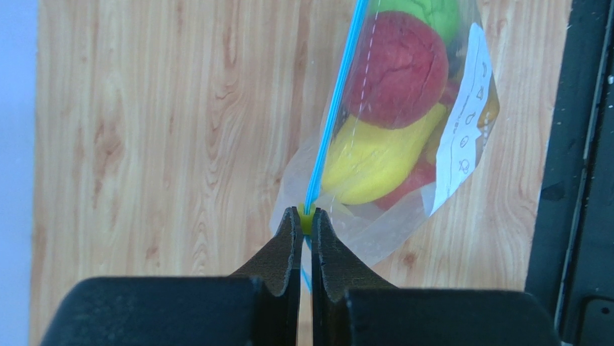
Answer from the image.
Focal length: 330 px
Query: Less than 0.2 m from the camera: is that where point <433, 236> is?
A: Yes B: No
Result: B: No
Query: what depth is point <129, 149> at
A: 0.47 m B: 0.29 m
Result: A: 0.47 m
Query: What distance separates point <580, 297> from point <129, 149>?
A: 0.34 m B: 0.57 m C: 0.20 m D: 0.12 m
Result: B: 0.57 m
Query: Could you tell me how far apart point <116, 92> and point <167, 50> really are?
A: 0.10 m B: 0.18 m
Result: A: 0.10 m
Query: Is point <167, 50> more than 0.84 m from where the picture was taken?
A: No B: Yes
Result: A: No
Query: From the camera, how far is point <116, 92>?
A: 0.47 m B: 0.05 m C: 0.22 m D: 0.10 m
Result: A: 0.47 m
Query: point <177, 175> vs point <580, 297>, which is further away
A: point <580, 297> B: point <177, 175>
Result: B: point <177, 175>
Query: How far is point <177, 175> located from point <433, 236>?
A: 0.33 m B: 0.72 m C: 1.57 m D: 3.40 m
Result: A: 0.33 m
